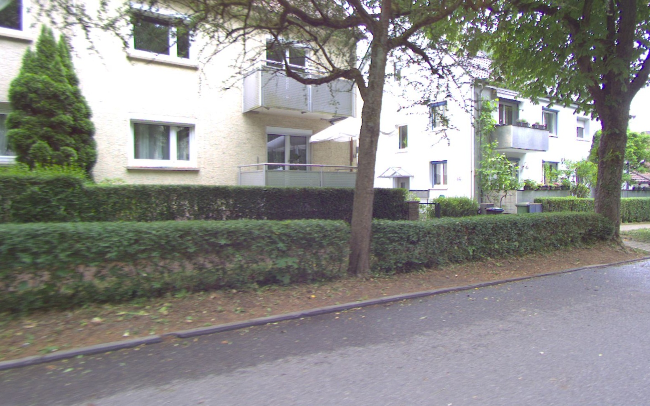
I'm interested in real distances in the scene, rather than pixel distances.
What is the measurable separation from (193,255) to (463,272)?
487cm

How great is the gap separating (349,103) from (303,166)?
2.61 m

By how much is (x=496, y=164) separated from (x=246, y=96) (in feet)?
45.3

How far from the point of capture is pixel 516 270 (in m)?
8.20

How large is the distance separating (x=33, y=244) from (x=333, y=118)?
456 inches

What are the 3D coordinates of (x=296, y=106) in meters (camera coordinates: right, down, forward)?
(-0.86, -2.84, 12.42)

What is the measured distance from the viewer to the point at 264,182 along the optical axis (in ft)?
32.8

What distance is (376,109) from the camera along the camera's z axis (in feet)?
22.9

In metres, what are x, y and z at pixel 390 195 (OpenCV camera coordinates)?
(1.98, -0.21, 12.40)

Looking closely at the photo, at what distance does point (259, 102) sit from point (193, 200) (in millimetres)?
3986

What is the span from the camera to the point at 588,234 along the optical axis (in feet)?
37.5

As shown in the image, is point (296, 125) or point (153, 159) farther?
point (296, 125)

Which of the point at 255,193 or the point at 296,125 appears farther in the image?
the point at 296,125

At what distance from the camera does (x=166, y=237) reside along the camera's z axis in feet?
16.5

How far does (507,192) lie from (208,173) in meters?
13.4

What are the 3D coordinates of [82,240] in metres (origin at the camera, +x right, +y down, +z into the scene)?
(-2.70, 0.39, 4.55)

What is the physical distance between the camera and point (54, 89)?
893 centimetres

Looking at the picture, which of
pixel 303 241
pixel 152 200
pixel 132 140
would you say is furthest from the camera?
pixel 132 140

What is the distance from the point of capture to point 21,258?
4194mm

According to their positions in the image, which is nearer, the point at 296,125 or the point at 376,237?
the point at 376,237

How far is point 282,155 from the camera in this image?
1398 centimetres

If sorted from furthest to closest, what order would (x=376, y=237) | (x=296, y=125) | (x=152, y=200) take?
(x=296, y=125), (x=152, y=200), (x=376, y=237)

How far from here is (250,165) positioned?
13047 millimetres
